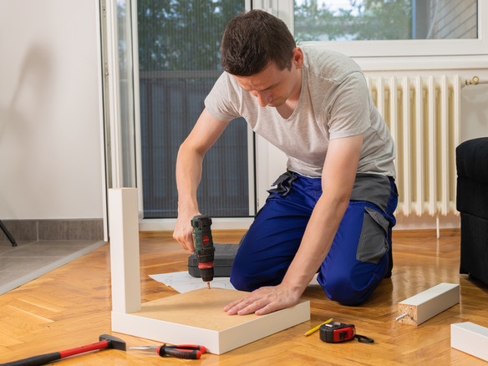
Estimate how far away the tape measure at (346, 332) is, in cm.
131.2
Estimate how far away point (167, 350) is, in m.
1.226
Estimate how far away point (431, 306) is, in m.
1.517
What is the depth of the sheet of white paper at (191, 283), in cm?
206.1
